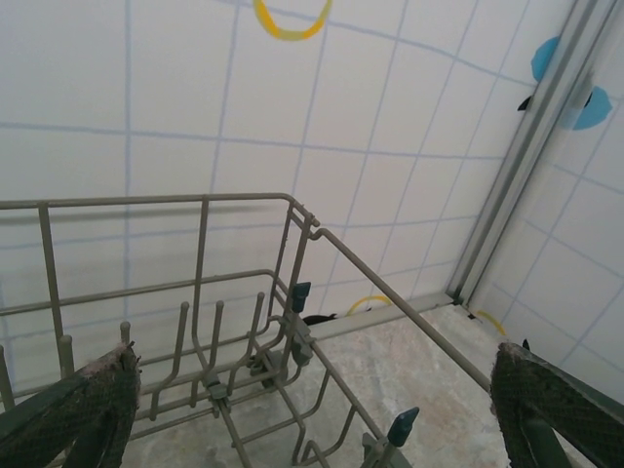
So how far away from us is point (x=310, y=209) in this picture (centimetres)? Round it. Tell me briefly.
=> The distance from the camera to point (x=310, y=209) is 36 centimetres.
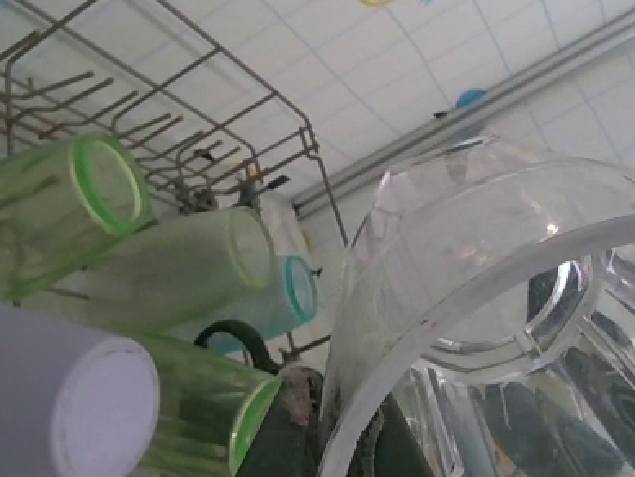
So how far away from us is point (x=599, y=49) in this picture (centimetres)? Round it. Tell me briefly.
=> The distance from the camera to point (x=599, y=49) is 85 centimetres.
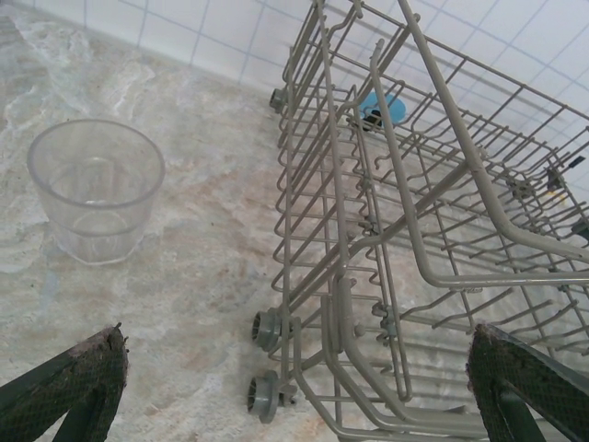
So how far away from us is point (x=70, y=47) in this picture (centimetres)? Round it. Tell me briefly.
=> The distance from the camera to point (x=70, y=47) is 43 centimetres.
